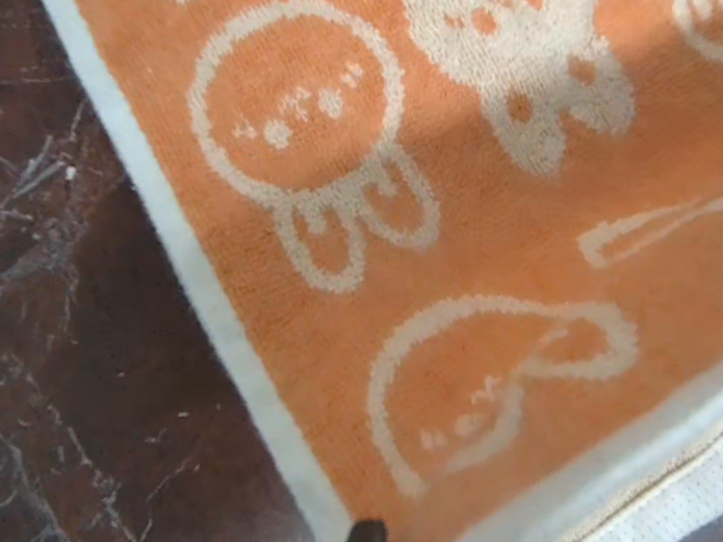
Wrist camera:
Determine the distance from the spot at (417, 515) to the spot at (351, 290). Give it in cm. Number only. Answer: 6.6
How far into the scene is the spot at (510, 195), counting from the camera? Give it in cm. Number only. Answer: 16.8
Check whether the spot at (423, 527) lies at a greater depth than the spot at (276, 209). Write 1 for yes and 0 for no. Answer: 0
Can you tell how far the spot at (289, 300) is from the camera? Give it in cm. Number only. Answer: 16.4
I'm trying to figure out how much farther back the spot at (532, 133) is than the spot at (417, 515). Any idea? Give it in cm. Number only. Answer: 6.3
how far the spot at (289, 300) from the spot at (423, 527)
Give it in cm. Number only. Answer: 7.6
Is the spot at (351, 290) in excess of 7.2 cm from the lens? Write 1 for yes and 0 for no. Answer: 1
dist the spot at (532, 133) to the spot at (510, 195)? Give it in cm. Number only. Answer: 1.6
